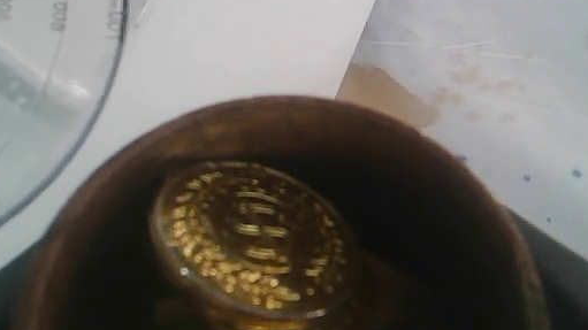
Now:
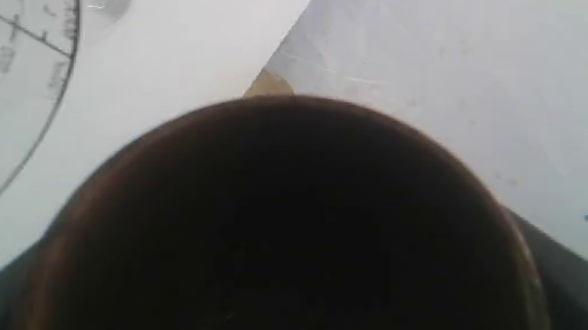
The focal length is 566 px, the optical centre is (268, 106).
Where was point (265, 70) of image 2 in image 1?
[353, 64]
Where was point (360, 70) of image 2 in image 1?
[458, 36]
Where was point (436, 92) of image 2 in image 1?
[552, 33]
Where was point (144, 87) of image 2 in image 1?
[235, 73]
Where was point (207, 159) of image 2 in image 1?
moved
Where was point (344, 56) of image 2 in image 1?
[436, 27]
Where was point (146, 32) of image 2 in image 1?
[224, 8]
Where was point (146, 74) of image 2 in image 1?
[234, 57]
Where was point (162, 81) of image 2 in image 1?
[253, 67]
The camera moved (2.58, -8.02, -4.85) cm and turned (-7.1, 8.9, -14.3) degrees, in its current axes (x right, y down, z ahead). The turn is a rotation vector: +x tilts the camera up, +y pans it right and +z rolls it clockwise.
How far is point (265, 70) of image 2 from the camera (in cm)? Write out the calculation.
Match in image 1: (353, 64)
Lens distortion: small
Corrected for the turn = (353, 64) rotated by (7.1, -8.9, 14.3) degrees = (282, 6)
Shift in y = 6 - 70 = -64 px
Pixels from centre = 6 - 106 = -100 px
Depth = (focal length · move down - pixels from centre · move ahead) / shift = (566 · (-8.02) - (-100) · (-4.85)) / (-64) = (-4539.32 - 485) / (-64) = -5024.32 / (-64) = 78.5 cm
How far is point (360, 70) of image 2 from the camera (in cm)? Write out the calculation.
Match in image 1: (458, 36)
Lens distortion: small
Corrected for the turn = (458, 36) rotated by (7.1, -8.9, 14.3) degrees = (387, 6)
Shift in y = 6 - 70 = -64 px
Pixels from centre = 6 - 106 = -100 px
Depth = (focal length · move down - pixels from centre · move ahead) / shift = (566 · (-8.02) - (-100) · (-4.85)) / (-64) = (-4539.32 - 485) / (-64) = -5024.32 / (-64) = 78.5 cm
